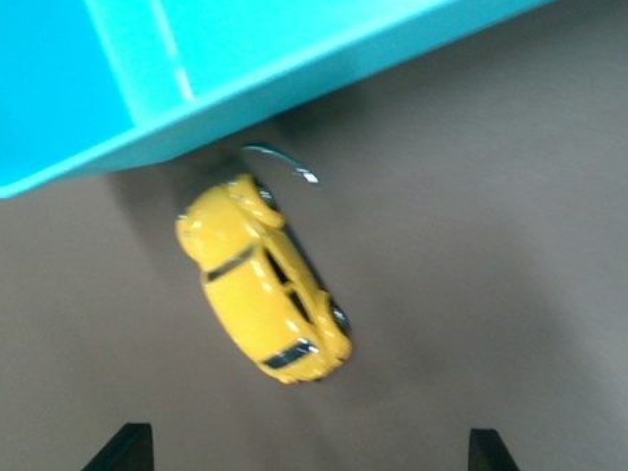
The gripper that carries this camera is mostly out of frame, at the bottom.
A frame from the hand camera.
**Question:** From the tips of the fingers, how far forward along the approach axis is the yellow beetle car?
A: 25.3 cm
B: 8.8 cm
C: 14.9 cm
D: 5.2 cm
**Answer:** B

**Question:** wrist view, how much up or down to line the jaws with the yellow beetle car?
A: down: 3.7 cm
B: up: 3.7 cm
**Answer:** B

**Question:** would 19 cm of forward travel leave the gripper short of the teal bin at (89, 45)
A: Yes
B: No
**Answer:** B

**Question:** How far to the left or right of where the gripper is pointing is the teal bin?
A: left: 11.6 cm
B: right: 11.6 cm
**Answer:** A

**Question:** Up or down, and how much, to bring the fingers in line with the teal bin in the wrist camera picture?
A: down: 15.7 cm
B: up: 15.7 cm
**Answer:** B

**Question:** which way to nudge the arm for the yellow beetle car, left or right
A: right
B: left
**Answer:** B

